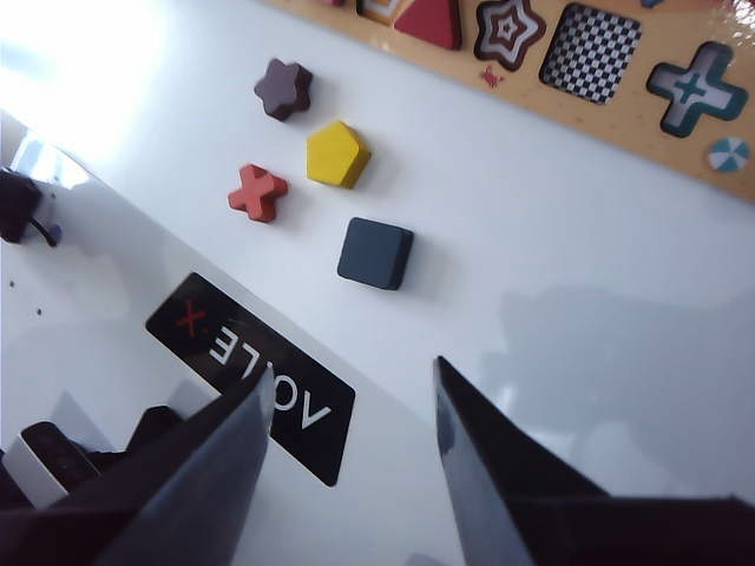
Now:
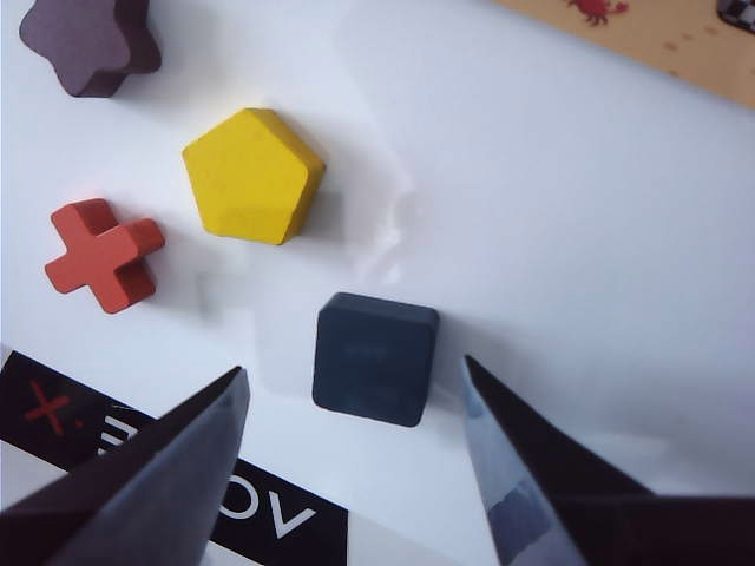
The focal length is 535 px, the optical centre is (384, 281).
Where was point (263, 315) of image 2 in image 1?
[326, 233]
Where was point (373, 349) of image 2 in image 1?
[373, 239]
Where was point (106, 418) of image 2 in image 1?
[222, 327]
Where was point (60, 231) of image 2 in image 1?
[241, 176]
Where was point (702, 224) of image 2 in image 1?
[545, 187]
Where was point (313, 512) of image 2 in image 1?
[330, 410]
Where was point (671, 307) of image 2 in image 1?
[530, 233]
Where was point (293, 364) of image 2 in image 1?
[334, 262]
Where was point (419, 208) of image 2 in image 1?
[411, 176]
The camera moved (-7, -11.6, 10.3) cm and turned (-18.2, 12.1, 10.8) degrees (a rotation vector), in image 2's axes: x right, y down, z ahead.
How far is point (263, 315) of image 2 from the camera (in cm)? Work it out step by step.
In image 1: (326, 233)
Lens distortion: small
Without the rotation = (326, 233) rotated by (18.2, -12.1, -10.8) degrees = (170, 69)
Disparity in y = 69 − 315 = -246 px
Pixels from centre = 69 − 281 = -212 px
Depth = (focal length × move down − pixels from centre × move ahead) ÷ disparity = (535 × (-11.6) − (-212) × 10.3) ÷ (-246) = (-6206 − (-2183.6)) ÷ (-246) = -4022.4 ÷ (-246) = 16.4 cm
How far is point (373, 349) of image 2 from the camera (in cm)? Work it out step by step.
In image 1: (373, 239)
Lens distortion: small
Without the rotation = (373, 239) rotated by (18.2, -12.1, -10.8) degrees = (226, 68)
Disparity in y = 68 − 349 = -281 px
Pixels from centre = 68 − 281 = -213 px
Depth = (focal length × move down − pixels from centre × move ahead) ÷ disparity = (535 × (-11.6) − (-213) × 10.3) ÷ (-281) = (-6206 − (-2193.9)) ÷ (-281) = -4012.1 ÷ (-281) = 14.3 cm
